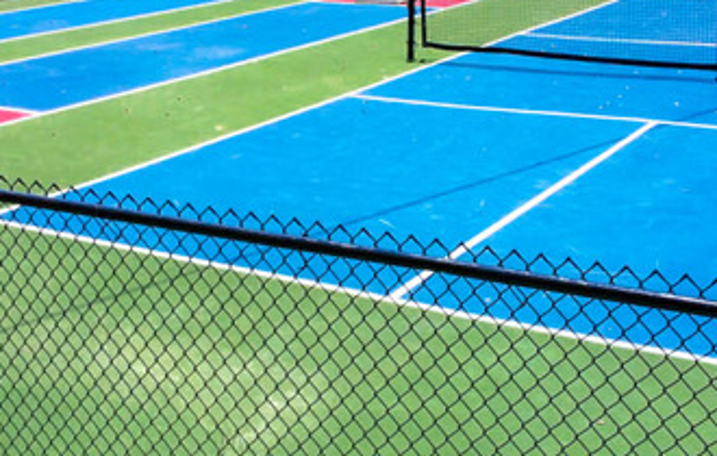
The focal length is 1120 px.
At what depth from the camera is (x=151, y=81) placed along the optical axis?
1410cm

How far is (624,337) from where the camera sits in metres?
6.48

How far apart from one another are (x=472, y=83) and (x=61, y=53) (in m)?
6.38

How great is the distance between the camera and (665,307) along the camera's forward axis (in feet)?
9.85

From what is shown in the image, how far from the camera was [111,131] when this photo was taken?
37.9 feet

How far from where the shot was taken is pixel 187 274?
759 cm

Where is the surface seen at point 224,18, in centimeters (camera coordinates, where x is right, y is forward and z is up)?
(-232, 1930, 365)

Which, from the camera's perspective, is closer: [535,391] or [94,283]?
[535,391]

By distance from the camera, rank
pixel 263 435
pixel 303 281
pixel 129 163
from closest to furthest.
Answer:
pixel 263 435 < pixel 303 281 < pixel 129 163

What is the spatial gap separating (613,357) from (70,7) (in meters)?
17.1

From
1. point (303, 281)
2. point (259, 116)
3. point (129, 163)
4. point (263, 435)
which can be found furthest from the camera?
point (259, 116)

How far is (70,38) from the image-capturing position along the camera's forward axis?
57.9 feet

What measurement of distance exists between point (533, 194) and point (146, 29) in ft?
35.5

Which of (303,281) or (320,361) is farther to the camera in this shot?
(303,281)

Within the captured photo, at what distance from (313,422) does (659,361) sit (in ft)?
6.49

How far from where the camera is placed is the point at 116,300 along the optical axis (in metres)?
7.17

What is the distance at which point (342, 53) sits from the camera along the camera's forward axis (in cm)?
1568

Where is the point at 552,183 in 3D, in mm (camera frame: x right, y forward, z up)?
(1659, 9498, 381)

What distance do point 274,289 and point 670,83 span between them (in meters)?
7.95

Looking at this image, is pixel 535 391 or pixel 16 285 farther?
pixel 16 285

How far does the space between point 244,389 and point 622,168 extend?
518cm

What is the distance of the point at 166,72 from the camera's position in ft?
48.0

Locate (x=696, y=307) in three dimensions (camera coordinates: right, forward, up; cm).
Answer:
(90, 296, -21)
